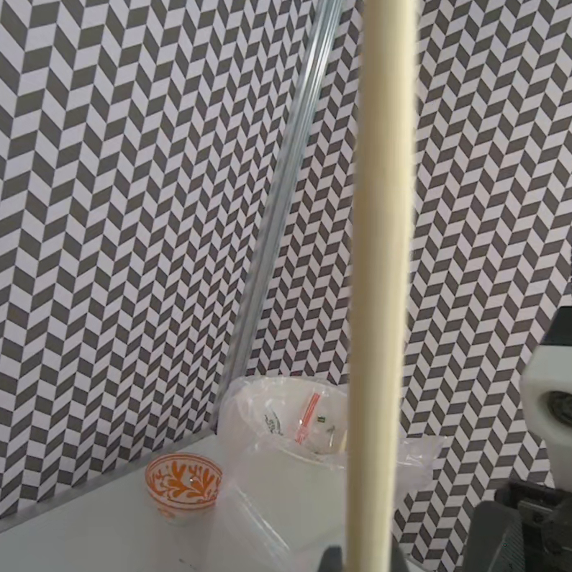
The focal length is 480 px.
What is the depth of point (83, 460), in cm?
67.4
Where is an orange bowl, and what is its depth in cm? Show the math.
Location: (182, 474)
Edge pixels: (177, 452), (191, 516)
Size in the image = sqrt((191 - 177)**2 + (516 - 452)**2) = 66 px
Real size ~ 8.9 cm
Depth = focal length * real size / size in the image = 480 * 8.9 / 66 = 64.7 cm
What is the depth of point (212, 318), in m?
0.82
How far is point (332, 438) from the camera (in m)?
0.61
